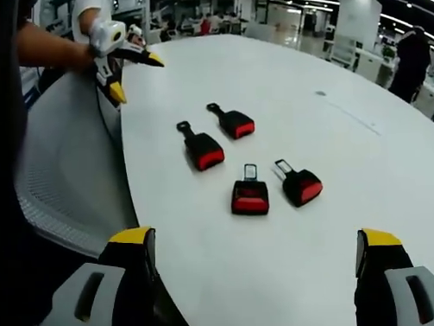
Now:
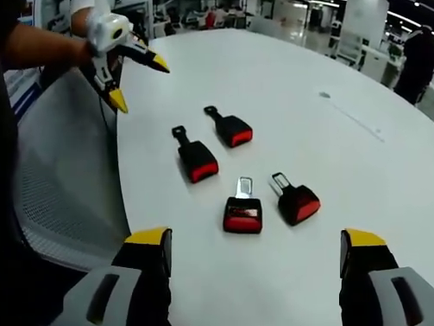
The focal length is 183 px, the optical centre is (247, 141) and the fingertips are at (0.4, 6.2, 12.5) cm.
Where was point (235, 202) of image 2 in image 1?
[242, 185]
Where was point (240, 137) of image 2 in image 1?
[243, 129]
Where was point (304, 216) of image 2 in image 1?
[308, 198]
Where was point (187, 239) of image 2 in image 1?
[196, 220]
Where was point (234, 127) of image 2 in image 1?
[236, 120]
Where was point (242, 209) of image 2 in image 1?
[249, 191]
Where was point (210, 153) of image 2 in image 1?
[215, 143]
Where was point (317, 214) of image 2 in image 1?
[321, 196]
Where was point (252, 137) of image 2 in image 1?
[254, 129]
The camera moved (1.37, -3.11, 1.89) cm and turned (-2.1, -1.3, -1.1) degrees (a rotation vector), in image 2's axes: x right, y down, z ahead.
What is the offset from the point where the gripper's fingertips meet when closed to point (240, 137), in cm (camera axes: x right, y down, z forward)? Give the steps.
In image 1: (243, 129)
Lens distortion: small
Corrected for the turn = (243, 129) rotated by (2.1, 1.3, 1.1) degrees = (247, 122)
Disparity in y = 122 - 137 = -15 px
Pixels from centre = 122 - 141 = -19 px
Depth = (focal length * move down - pixels from centre * move ahead) / disparity = (183 * (-3.11) - (-19) * 1.89) / (-15) = (-569.13 - (-35.91)) / (-15) = -533.22 / (-15) = 35.5 cm
Right of the camera = (x - centre x) * depth / focal length = (240 - 247) * 35.5 / 183 = -1.4 cm
Down from the camera = (y - centre y) * depth / focal length = (137 - 141) * 35.5 / 183 = -0.8 cm
From the fingertips = (right, down, depth) - fingertips = (-1.4, -0.8, 35.5) - (0.4, 6.2, 12.5) = (-1.8, -7.0, 23.0) cm
Between the fingers? no
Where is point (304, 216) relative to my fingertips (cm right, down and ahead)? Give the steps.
In image 1: (308, 198)
Lens distortion: too large to triangulate
Depth by eye: about 23.8 cm
Right of the camera: about 8.1 cm
Down from the camera: about 10.6 cm
From the fingertips = (right, down, depth) - fingertips = (8.1, 10.6, 23.8) - (0.4, 6.2, 12.5) = (7.7, 4.4, 11.3) cm
Between the fingers? no
